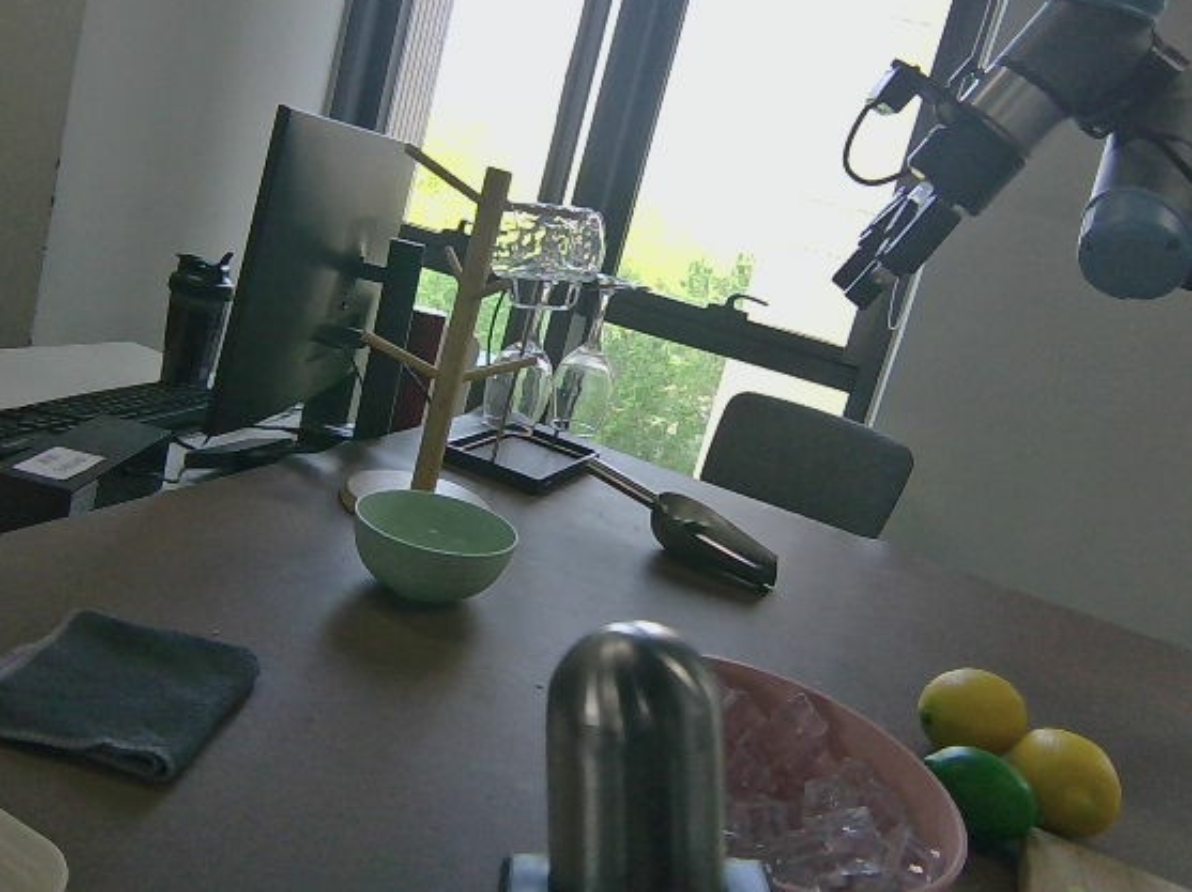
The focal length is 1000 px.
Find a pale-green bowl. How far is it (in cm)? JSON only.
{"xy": [405, 555], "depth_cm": 73.7}
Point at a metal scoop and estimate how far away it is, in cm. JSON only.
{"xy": [690, 529], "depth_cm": 101.5}
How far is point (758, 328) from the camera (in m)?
2.77
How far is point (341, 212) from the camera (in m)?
1.10
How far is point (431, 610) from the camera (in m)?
0.77
